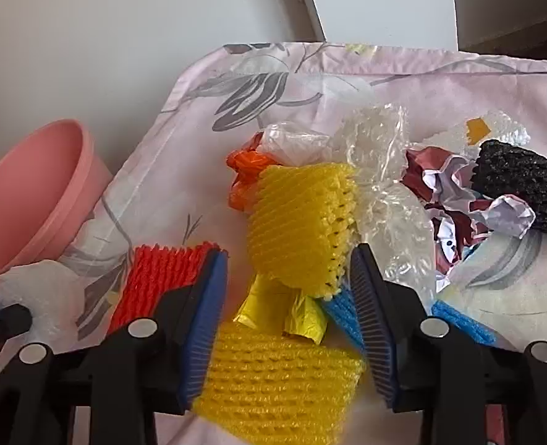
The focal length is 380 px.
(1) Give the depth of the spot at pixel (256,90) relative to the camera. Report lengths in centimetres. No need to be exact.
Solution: That's 33 cm.
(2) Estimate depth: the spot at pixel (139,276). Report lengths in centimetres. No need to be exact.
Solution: 20 cm or so.
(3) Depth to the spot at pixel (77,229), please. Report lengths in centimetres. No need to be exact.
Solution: Around 30 cm.
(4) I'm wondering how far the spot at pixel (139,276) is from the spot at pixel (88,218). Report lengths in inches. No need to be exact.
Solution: Roughly 5 in in a straight line.
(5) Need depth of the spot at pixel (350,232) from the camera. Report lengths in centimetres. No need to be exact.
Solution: 15 cm.
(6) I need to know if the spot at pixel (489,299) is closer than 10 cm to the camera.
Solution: nope
